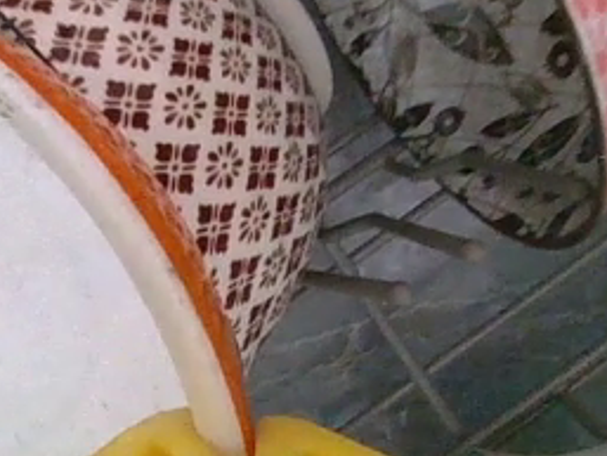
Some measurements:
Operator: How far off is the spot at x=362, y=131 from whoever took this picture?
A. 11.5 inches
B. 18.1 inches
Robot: A. 11.5 inches
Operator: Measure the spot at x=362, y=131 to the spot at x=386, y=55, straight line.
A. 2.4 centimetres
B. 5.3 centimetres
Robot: B. 5.3 centimetres
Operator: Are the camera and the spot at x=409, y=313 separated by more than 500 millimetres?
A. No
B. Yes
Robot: A. No
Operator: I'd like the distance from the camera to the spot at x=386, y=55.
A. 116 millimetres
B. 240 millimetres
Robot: B. 240 millimetres
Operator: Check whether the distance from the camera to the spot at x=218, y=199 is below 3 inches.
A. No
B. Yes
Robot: A. No
